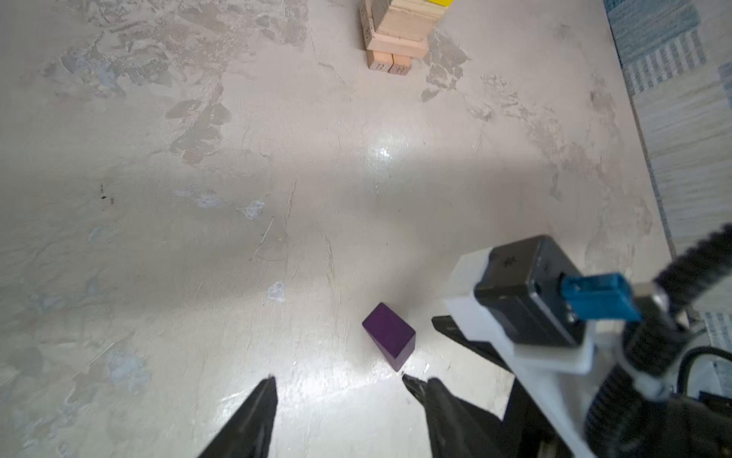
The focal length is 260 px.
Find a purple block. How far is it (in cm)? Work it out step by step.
Position in the image: (392, 334)
Endpoints: (379, 347), (403, 321)
Size in the image = sqrt((403 - 379)^2 + (347 - 321)^2) = 35 px
True size: about 3.1 cm
Distance from the camera = focal length * true size / size in the image = 260 * 3.1 / 35 = 23.0 cm
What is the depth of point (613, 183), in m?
0.45
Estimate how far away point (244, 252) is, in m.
0.22
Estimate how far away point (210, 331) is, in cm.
20.0
